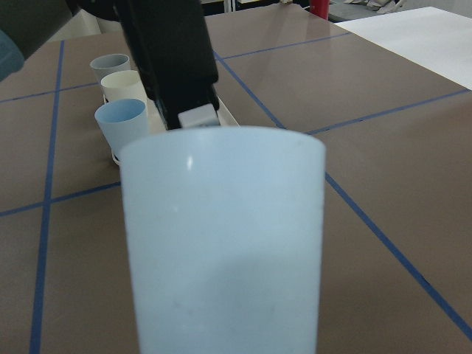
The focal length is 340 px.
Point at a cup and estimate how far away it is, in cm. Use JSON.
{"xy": [221, 236], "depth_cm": 12.2}
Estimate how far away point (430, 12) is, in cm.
138.0
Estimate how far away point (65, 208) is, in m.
0.49
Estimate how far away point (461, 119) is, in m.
0.60
